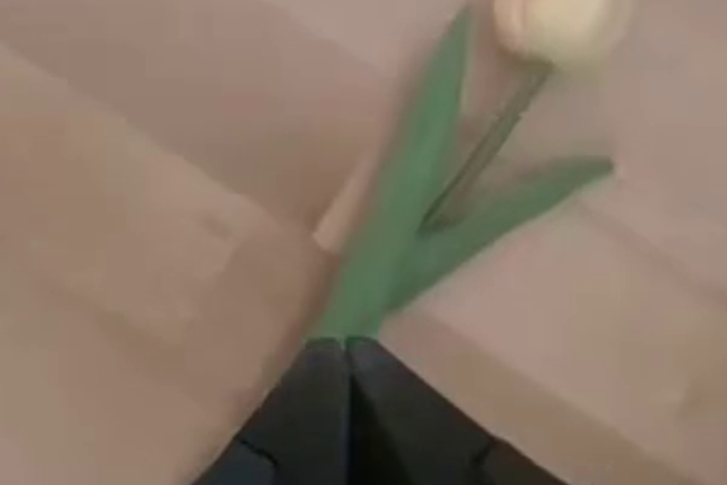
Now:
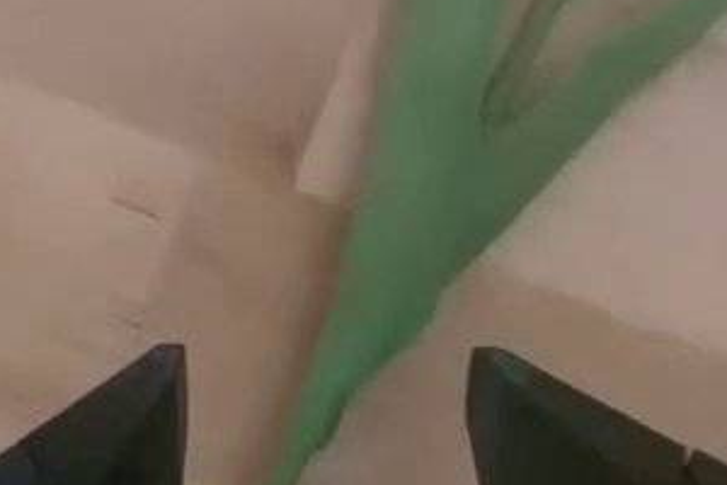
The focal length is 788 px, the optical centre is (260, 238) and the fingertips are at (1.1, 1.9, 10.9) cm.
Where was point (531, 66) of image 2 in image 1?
[466, 192]
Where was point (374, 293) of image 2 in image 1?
[346, 310]
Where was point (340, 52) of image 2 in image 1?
[353, 161]
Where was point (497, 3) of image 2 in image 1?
[449, 155]
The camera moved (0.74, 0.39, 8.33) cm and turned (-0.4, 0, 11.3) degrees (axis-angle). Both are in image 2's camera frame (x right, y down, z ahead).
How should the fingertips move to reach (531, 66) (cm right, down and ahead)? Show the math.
Match in image 1: (466, 192)
Lens distortion: small
Without the rotation = (466, 192) rotated by (0.4, 0, -11.3) degrees = (453, 147)
Parallax in y = 147 - 66 = 81 px
Pixels from centre = 147 - 238 = -91 px
Depth = (focal length * move down - pixels from centre * move ahead) / parallax = (788 * 0.39 - (-91) * 8.33) / 81 = (307.32 - (-758.03)) / 81 = 1065.35 / 81 = 13.2 cm
Right of the camera = (x - centre x) * depth / focal length = (531 - 260) * 13.2 / 788 = 4.5 cm
Down from the camera = (y - centre y) * depth / focal length = (66 - 238) * 13.2 / 788 = -2.9 cm
Offset = (right, down, depth) - fingertips = (4.5, -2.9, 13.2) - (1.1, 1.9, 10.9) = (3.4, -4.8, 2.3) cm
Is that point where the fingertips would close? no
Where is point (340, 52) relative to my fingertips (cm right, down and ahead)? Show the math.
Match in image 1: (353, 161)
Lens distortion: small
Without the rotation = (353, 161) rotated by (0.4, 0, -11.3) degrees = (336, 139)
Parallax in y = 139 - 52 = 87 px
Pixels from centre = 139 - 238 = -99 px
Depth = (focal length * move down - pixels from centre * move ahead) / parallax = (788 * 0.39 - (-99) * 8.33) / 87 = (307.32 - (-824.67)) / 87 = 1131.99 / 87 = 13.0 cm
Right of the camera = (x - centre x) * depth / focal length = (340 - 260) * 13.0 / 788 = 1.3 cm
Down from the camera = (y - centre y) * depth / focal length = (52 - 238) * 13.0 / 788 = -3.1 cm
Offset = (right, down, depth) - fingertips = (1.3, -3.1, 13.0) - (1.1, 1.9, 10.9) = (0.2, -5.0, 2.1) cm
Is that point where the fingertips would close? no
